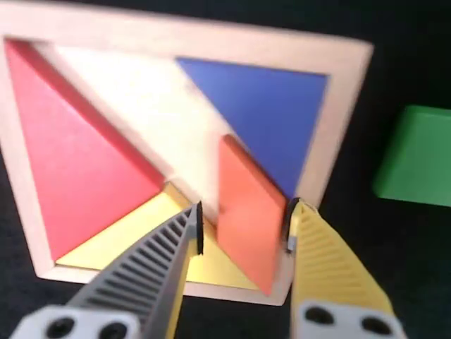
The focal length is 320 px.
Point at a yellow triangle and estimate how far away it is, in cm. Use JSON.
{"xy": [125, 232], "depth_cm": 13.4}
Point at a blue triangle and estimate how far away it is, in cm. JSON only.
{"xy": [270, 105], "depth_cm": 10.5}
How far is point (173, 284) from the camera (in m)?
0.09
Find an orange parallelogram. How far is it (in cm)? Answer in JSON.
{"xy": [246, 212], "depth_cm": 12.2}
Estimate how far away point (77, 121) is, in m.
0.11
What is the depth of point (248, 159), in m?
0.12
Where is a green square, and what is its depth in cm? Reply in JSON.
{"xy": [415, 155], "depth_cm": 10.8}
